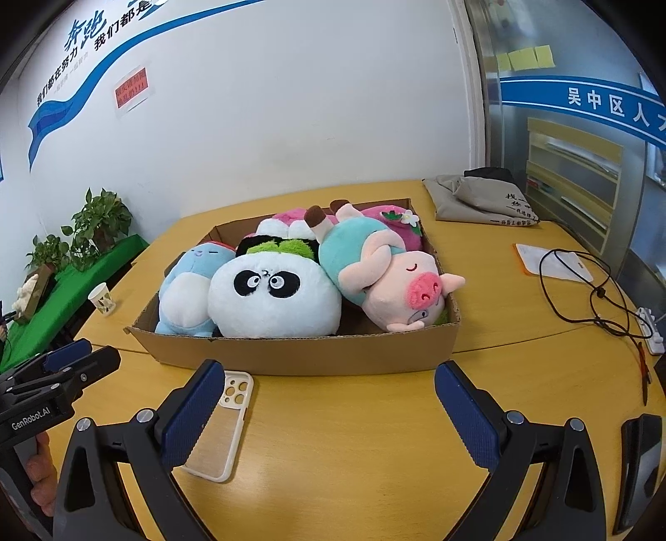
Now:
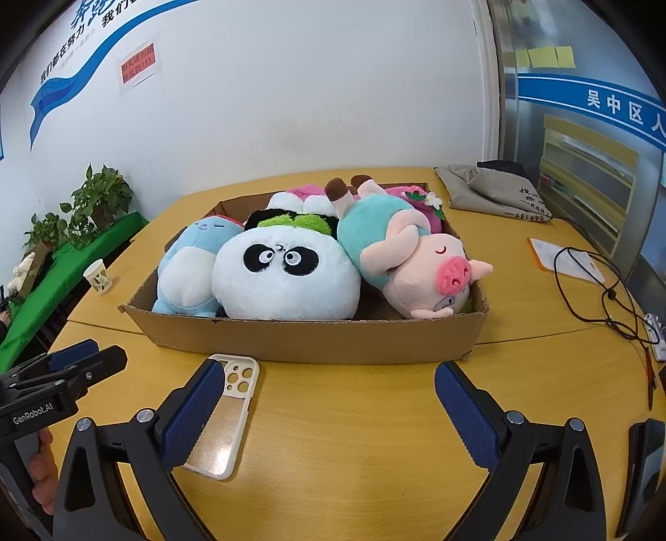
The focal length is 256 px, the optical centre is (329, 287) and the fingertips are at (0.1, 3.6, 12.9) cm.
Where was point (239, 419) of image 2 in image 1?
[236, 428]
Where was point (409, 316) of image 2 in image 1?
[385, 330]
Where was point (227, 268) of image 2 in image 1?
[220, 293]
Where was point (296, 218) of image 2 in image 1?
[281, 243]
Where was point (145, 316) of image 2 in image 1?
[148, 336]
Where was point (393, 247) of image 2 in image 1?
[367, 267]
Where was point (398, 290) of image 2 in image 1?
[374, 307]
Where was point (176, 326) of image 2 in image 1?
[177, 345]
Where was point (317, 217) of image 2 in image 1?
[301, 242]
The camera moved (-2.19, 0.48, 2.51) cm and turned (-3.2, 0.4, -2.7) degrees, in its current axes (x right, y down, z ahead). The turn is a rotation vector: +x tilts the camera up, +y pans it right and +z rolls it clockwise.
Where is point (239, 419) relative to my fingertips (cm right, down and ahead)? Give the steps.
In image 1: (236, 428)
Lens distortion: too large to triangulate
Depth ≈ 22.9 cm
Right of the camera ≈ -9.3 cm
Down from the camera ≈ 13.8 cm
From the fingertips = (right, down, depth) - fingertips = (-9.3, 13.8, 22.9) - (0.1, 3.6, 12.9) = (-9.4, 10.2, 10.0) cm
Would closing now pinch that exact spot? no
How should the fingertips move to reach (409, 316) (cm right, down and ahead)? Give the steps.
In image 1: (385, 330)
Lens distortion: small
Without the rotation = (385, 330) rotated by (3.2, -0.4, 2.7) degrees = (381, 318)
Shift in x = 381 - 409 = -28 px
Pixels from centre = 381 - 329 = 52 px
Depth = (focal length × move right - pixels from centre × move ahead) / shift = (256 × (-2.19) - 52 × 2.51) / (-28) = (-560.64 - 130.52) / (-28) = -691.16 / (-28) = 24.7 cm
Right of the camera ≈ 8.0 cm
Down from the camera ≈ 2.9 cm
From the fingertips = (right, down, depth) - fingertips = (8.0, 2.9, 24.7) - (0.1, 3.6, 12.9) = (7.9, -0.7, 11.8) cm
Would closing now pinch that exact spot? no
